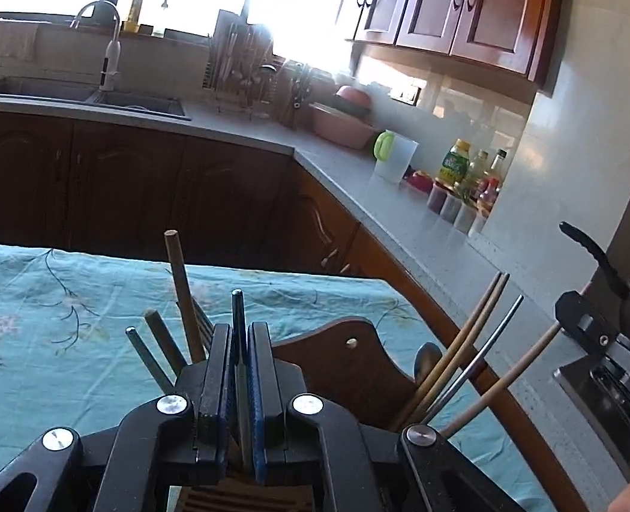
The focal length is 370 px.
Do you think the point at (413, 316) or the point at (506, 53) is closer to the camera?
the point at (413, 316)

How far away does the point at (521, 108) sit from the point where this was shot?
around 1.009 metres

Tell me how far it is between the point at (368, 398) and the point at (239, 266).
around 1.161 metres

